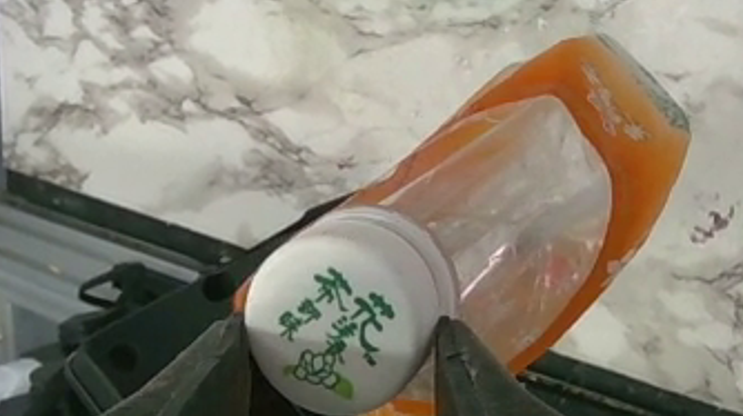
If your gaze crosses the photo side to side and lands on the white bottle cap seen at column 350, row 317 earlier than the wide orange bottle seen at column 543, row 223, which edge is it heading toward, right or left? right
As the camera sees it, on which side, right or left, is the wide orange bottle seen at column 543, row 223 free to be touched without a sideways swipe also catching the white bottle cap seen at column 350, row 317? right
